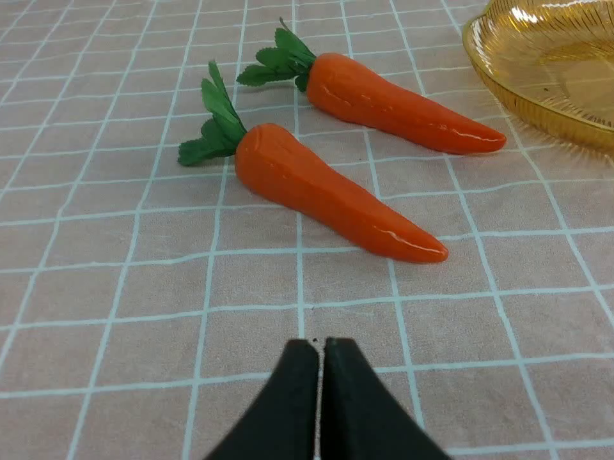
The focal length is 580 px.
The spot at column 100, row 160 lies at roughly 40.3 cm from the camera.
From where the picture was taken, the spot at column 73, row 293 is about 31.1 cm away.
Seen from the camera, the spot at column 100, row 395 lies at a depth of 26.3 cm.
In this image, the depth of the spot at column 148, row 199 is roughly 36.8 cm.
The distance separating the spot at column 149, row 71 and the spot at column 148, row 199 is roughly 17.8 cm.
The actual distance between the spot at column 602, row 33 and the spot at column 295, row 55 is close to 24.9 cm.
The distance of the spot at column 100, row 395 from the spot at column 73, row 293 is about 7.0 cm.
